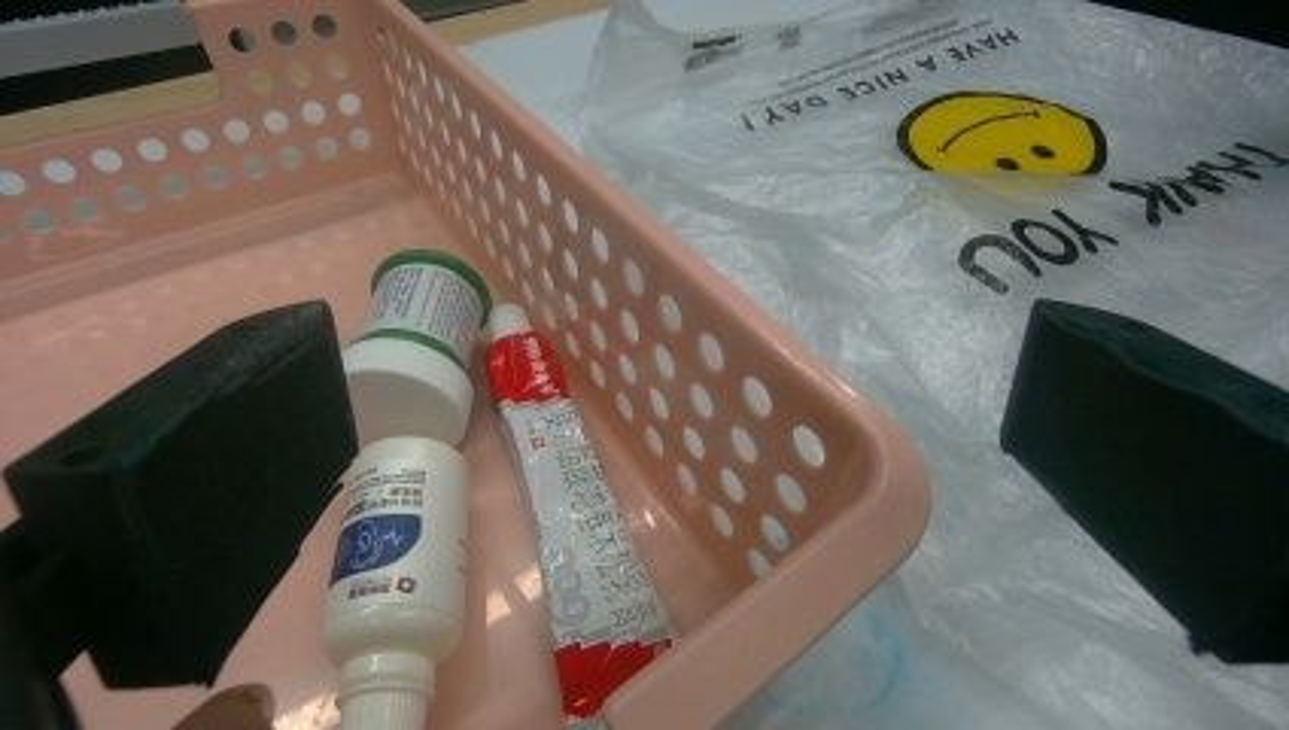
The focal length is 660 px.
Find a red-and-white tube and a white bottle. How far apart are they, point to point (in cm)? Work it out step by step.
Red-and-white tube: at (609, 631), depth: about 16.0 cm
White bottle: at (396, 594), depth: about 14.5 cm
Difference across the image: about 4.8 cm
Depth difference = 16.0 - 14.5 = 1.5 cm
Total distance = sqrt(difference across the image^2 + depth difference^2) = sqrt(4.8^2 + 1.5^2) = 5.0 cm
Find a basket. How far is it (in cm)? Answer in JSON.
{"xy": [208, 214], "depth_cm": 27.3}
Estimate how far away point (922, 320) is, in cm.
25.2
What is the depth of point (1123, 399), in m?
0.066
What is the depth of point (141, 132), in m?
0.246
